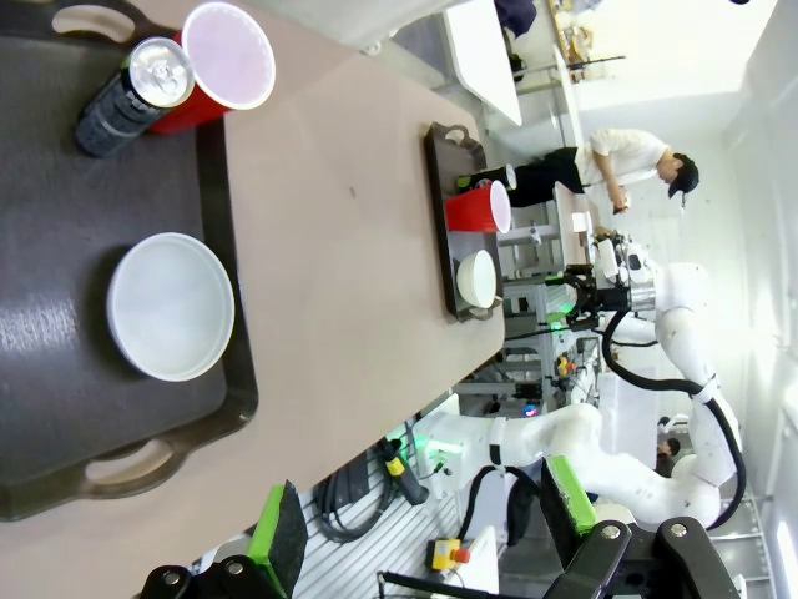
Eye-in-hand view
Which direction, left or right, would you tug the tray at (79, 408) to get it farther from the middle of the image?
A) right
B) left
B
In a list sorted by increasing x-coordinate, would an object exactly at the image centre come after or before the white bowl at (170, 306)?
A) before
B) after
B
